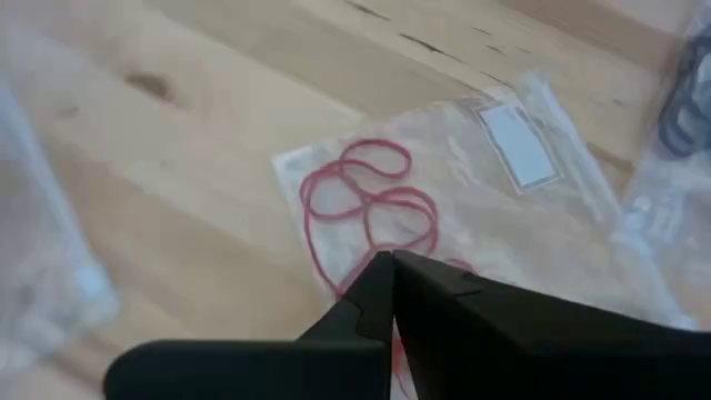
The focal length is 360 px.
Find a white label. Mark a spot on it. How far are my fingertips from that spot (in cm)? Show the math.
Where the fingertips would meet: at (392, 263), depth ≈ 10.9 cm
White label: at (517, 142), depth ≈ 19.5 cm
Forward = object depth - fingertip depth = 19.5 - 10.9 = 8.6 cm
Right of the fingertips ≈ 7.6 cm
Down from the fingertips ≈ -5.1 cm
Straight-line distance = sqrt(forward^2 + right^2 + down^2) = sqrt(8.6^2 + 7.6^2 + (-5.1)^2) = 12.6 cm
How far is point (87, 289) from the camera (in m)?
0.18
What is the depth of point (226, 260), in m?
0.18
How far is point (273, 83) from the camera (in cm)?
20.3
